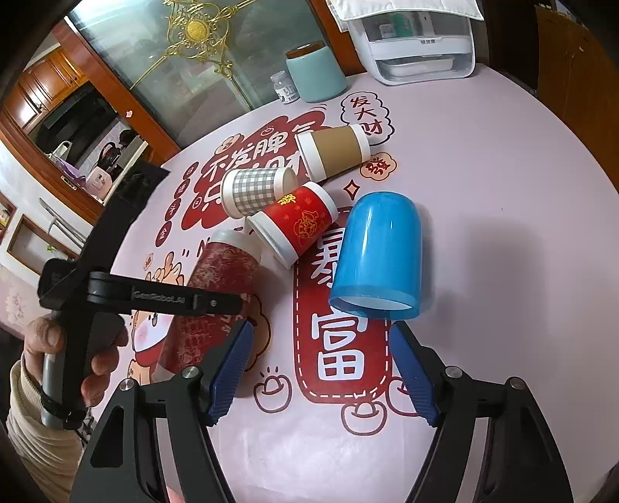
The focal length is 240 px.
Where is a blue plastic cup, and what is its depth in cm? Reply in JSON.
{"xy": [377, 281], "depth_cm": 16.2}
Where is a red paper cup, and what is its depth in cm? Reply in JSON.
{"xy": [289, 226], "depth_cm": 22.4}
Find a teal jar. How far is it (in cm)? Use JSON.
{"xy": [319, 79], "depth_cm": 39.4}
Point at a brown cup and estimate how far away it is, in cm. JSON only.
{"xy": [332, 151], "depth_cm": 26.6}
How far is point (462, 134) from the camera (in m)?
0.27
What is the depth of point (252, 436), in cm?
19.7
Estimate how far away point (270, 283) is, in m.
0.27
